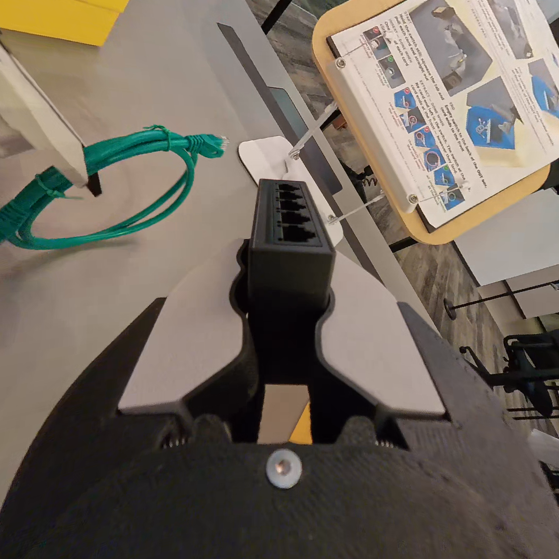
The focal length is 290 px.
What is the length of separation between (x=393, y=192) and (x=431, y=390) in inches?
14.05

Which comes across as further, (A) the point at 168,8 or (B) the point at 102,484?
(A) the point at 168,8

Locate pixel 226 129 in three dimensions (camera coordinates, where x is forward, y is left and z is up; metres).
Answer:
(0.439, 0.080, 0.233)

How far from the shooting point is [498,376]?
223.6cm

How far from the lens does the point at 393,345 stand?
0.077 metres

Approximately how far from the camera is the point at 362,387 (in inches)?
2.66

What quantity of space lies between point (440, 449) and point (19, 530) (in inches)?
2.84

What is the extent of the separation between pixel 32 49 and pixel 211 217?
227 mm

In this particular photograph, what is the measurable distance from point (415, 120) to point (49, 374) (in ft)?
1.549

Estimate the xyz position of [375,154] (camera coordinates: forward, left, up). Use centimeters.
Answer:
(36.6, -12.4, 16.1)

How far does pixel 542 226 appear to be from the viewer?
12.258 feet

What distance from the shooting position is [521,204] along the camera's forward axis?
3732mm

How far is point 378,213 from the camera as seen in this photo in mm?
2743

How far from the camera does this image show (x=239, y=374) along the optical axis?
0.072 metres

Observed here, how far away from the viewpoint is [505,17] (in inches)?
15.51

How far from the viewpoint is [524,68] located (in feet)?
1.296

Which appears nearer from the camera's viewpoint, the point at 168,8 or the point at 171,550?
the point at 171,550

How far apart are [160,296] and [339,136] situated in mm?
2878

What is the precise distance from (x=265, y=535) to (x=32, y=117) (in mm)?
182

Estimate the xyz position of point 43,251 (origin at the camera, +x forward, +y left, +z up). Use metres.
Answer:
(0.229, 0.183, 0.023)
